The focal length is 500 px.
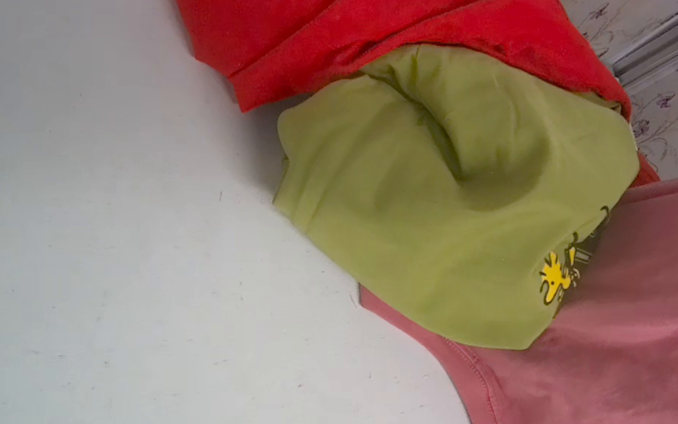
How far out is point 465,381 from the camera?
357mm

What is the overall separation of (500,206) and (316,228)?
103mm

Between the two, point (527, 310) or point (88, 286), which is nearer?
point (88, 286)

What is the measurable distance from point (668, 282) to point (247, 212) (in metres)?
0.26

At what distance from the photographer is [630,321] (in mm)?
290

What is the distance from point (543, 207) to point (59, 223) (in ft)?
0.83

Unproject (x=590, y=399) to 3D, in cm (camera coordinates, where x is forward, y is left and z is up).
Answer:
(31.4, -17.3, -12.0)

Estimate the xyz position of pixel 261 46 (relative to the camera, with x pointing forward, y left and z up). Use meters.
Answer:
(0.304, 0.043, 0.088)

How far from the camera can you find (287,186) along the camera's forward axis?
287 mm

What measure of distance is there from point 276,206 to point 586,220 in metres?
0.19

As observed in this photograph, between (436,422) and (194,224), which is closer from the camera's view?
(194,224)

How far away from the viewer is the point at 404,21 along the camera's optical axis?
0.29 metres

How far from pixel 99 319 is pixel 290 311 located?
103 mm

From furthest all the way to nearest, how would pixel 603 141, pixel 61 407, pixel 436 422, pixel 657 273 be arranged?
pixel 436 422
pixel 603 141
pixel 657 273
pixel 61 407

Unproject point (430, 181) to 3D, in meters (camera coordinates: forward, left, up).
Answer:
(0.276, -0.052, 0.015)

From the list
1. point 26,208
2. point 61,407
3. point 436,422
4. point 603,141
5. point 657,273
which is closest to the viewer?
point 61,407

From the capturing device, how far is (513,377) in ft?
1.14

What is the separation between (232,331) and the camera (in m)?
0.29

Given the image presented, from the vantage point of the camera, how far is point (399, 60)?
289mm

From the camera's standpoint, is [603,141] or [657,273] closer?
[657,273]

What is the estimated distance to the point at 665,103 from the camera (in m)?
0.67

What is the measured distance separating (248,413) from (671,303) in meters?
0.26

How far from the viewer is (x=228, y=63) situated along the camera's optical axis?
314 mm
